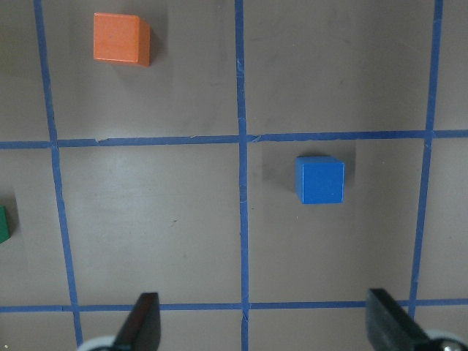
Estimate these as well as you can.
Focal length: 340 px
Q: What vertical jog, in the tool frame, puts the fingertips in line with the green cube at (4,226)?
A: Go 38 mm down.
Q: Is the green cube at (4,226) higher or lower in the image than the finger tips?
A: In the image, the green cube at (4,226) appears higher than the finger tips.
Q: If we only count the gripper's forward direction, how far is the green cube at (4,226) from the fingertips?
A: The green cube at (4,226): 295 mm.
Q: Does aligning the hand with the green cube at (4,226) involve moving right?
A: No.
